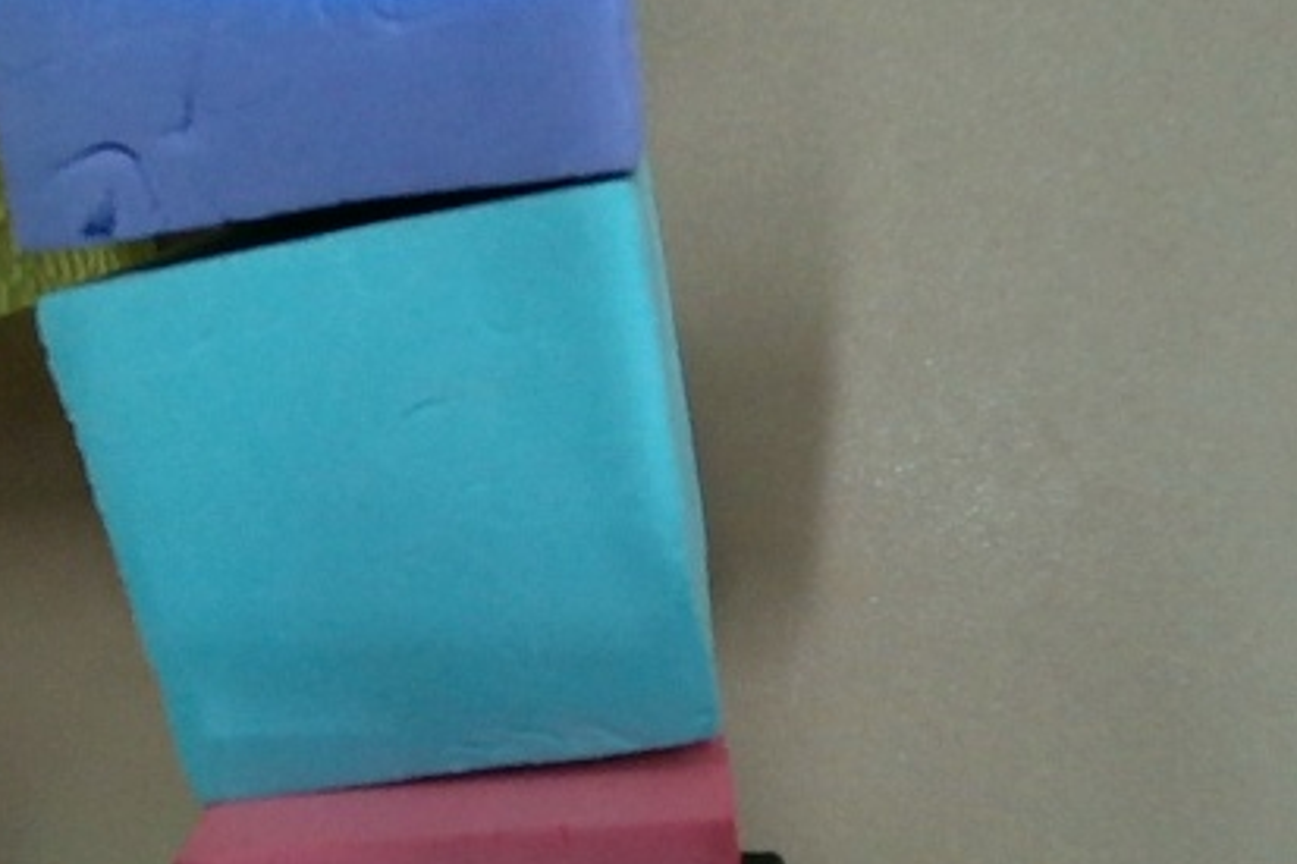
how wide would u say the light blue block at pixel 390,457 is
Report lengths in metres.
0.060 m

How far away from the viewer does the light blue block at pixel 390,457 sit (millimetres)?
121 mm

